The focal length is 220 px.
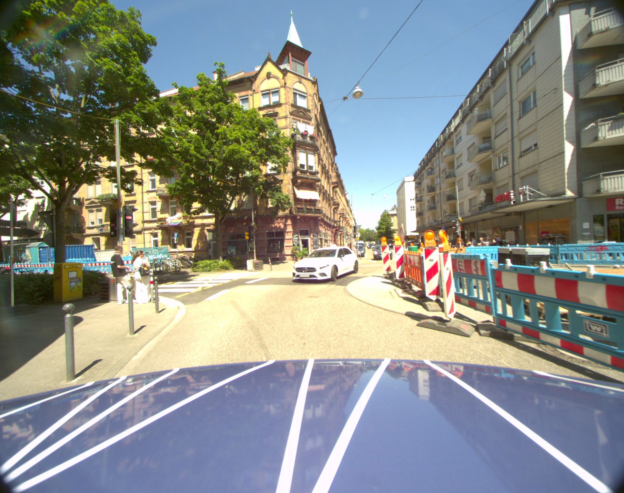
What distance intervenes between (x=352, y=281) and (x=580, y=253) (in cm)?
1106

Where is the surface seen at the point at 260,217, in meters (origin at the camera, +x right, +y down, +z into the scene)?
(-5.14, -2.89, 22.22)

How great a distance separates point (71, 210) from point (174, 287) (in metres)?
31.1

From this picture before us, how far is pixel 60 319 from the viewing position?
5.78 metres

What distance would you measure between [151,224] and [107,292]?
23.1 m

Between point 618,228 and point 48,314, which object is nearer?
point 48,314

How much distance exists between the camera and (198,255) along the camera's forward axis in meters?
24.3

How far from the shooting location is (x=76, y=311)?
6.50m

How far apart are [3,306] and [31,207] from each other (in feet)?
126

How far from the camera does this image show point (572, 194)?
12407mm

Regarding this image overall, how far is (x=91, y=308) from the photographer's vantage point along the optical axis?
271 inches

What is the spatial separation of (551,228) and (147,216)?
3602 centimetres

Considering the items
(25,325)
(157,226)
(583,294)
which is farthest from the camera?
(157,226)

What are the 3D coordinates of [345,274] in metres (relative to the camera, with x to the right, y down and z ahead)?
(1.52, 1.25, 10.16)

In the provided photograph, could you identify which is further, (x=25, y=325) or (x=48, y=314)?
(x=48, y=314)

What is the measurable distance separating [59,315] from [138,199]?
25.3 m

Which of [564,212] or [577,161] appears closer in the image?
[577,161]

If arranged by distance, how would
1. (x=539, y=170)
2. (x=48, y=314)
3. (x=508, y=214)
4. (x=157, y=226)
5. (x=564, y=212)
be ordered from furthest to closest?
1. (x=157, y=226)
2. (x=508, y=214)
3. (x=539, y=170)
4. (x=564, y=212)
5. (x=48, y=314)

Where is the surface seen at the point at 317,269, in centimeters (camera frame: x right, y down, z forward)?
(23, 94, 917)

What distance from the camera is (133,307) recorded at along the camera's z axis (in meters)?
6.68

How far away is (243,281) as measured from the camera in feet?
37.2

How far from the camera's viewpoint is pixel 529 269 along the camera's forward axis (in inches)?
220

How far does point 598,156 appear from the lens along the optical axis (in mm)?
12093
